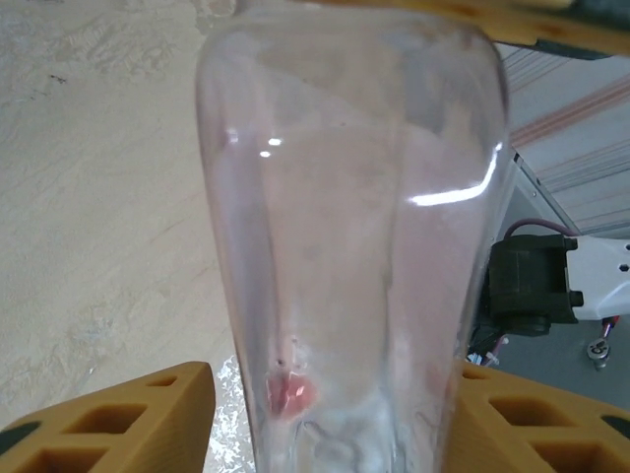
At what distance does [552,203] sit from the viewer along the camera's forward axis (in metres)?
0.635

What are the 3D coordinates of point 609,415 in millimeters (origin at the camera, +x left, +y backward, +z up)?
(-49, -63, -30)

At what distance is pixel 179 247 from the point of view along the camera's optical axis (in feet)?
1.022

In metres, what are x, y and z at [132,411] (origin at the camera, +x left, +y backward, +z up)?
(0.033, -0.071, -0.033)

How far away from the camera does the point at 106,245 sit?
28.4cm

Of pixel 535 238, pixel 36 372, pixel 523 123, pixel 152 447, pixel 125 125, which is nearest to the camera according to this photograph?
pixel 152 447

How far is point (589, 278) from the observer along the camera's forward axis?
310 mm

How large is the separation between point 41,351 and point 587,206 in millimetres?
741

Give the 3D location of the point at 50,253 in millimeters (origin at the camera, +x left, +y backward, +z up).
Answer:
(182, -265, -14)

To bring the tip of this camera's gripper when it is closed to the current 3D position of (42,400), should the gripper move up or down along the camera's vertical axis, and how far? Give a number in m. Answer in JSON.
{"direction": "down", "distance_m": 0.073}

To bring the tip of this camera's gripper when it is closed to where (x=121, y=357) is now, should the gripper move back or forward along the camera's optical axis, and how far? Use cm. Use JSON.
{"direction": "forward", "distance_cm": 18.0}

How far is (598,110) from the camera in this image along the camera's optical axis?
515 mm

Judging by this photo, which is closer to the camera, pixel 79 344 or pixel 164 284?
pixel 79 344

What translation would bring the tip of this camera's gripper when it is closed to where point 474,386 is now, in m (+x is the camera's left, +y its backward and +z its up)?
(-0.031, 0.020, 0.005)

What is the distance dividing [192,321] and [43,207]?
13.4cm

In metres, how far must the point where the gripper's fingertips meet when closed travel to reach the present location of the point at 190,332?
0.232

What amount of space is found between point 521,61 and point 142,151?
1.651 ft

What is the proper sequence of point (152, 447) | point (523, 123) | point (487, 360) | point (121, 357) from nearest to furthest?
1. point (152, 447)
2. point (121, 357)
3. point (487, 360)
4. point (523, 123)

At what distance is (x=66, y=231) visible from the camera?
27.3 cm

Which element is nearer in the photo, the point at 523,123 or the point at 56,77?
the point at 56,77

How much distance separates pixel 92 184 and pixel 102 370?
13.6cm

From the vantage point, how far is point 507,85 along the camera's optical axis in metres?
0.551

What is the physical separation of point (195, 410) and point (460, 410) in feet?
0.180

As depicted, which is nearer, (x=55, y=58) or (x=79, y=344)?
(x=79, y=344)

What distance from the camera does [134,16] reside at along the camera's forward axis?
33.5cm

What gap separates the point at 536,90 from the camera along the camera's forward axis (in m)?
0.536
